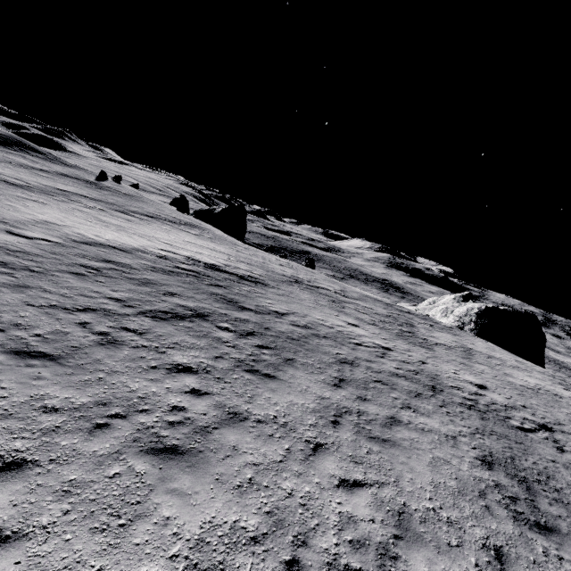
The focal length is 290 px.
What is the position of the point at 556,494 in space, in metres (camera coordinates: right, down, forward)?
(8.29, 6.41, 8.74)

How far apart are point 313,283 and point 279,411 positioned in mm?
21701

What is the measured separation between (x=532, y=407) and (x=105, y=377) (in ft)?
67.8

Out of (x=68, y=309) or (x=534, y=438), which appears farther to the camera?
(x=534, y=438)

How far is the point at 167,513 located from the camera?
176 inches

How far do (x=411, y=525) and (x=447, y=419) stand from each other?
20.7 feet

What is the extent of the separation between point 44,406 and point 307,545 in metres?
5.41

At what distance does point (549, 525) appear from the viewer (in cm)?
733

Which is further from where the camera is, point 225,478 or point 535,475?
point 535,475

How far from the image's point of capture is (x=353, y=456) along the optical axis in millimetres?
7195

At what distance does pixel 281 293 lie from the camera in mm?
20500

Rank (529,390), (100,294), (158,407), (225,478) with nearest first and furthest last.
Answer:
(225,478) → (158,407) → (100,294) → (529,390)

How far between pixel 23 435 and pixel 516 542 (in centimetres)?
1021

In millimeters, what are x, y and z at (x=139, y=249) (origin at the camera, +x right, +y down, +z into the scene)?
(-9373, -2322, 18344)

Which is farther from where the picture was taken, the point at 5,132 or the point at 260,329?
the point at 5,132

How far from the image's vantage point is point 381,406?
33.2ft

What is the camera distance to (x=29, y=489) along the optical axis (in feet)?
13.5

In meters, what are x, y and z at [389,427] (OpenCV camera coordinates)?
(3.28, 4.49, 9.01)

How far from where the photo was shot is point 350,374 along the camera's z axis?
1175cm

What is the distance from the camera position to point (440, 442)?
9.23m

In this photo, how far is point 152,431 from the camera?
5.79 metres

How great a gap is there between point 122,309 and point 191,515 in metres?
7.58

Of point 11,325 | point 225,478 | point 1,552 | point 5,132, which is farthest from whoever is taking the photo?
point 5,132
